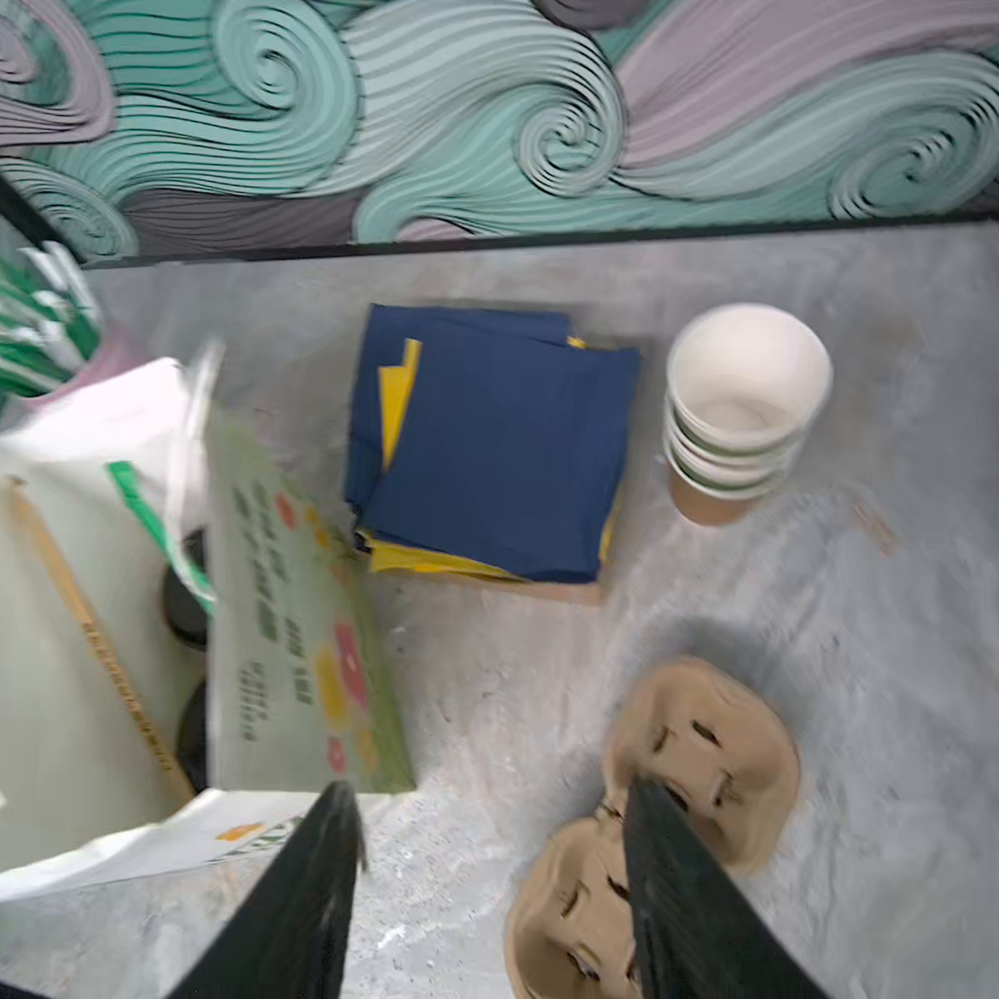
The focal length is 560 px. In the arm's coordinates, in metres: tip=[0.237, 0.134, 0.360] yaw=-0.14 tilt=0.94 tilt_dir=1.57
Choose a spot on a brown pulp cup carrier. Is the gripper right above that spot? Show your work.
Brown pulp cup carrier: pixel (696, 733)
Where the gripper would land: (577, 793)
Error right in the picture ≈ 0.085 m
Error up in the picture ≈ 0.034 m
Picture right, in the arm's axes = (cos(yaw), sin(yaw)) = (cos(-0.14), sin(-0.14)) = (0.990, -0.140)
Picture up, in the arm's axes = (-sin(yaw), cos(yaw)) = (0.140, 0.990)
Move = error right · picture right + error up · picture up = 0.085 · (0.990, -0.140) + 0.034 · (0.140, 0.990) = (0.089, 0.022) m
Goal = tip + move = (0.237, 0.134) + (0.089, 0.022) = (0.326, 0.156) m
Length of the move = √(0.089² + 0.022²) = 0.092 m
Lined up (within 0.02 m)? 0.092 ≥ 0.02, so no
